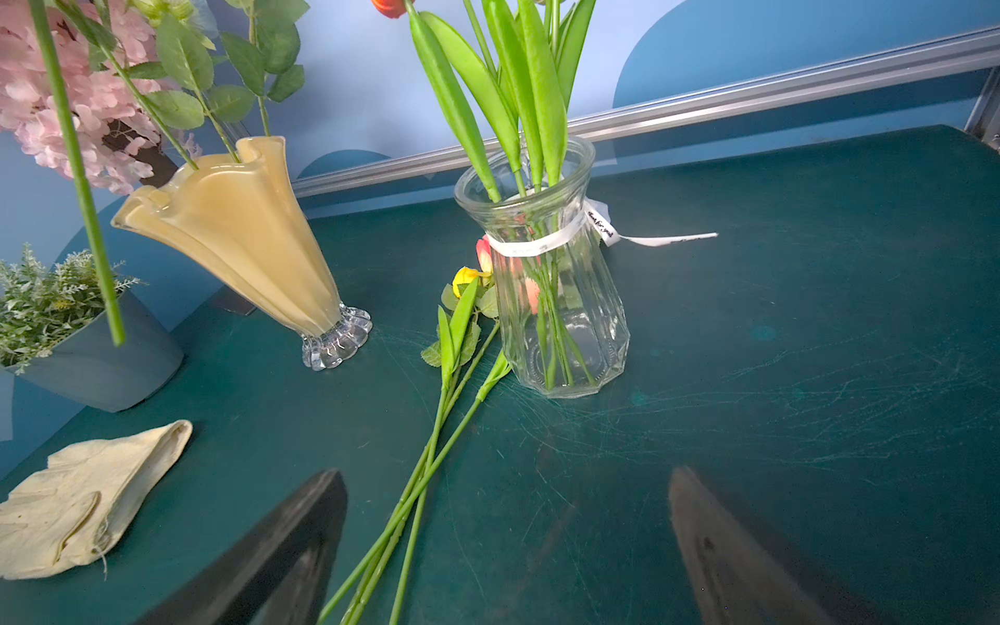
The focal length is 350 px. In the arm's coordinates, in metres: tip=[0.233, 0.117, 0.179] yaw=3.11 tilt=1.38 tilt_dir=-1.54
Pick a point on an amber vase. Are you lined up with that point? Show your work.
Amber vase: at (238, 238)
Spot straight below the gripper: below the image
Error right in the image ≈ -0.251 m
Error up in the image ≈ 0.237 m
Image right, in the arm's axes = (cos(yaw), sin(yaw)) = (cos(3.11), sin(3.11)) = (-1.000, 0.032)
Image up, in the arm's axes = (-sin(yaw), cos(yaw)) = (-0.032, -1.000)
Move = error right × image right + error up × image up = -0.251 × (-1.000, 0.032) + 0.237 × (-0.032, -1.000) = (0.243, -0.245) m
Target = tip + move = (0.233, 0.117) + (0.243, -0.245) = (0.476, -0.128) m
Distance to move = √(0.243² + (-0.245)²) = 0.345 m
Lined up (within 0.02 m)? 0.345 ≥ 0.02, so no
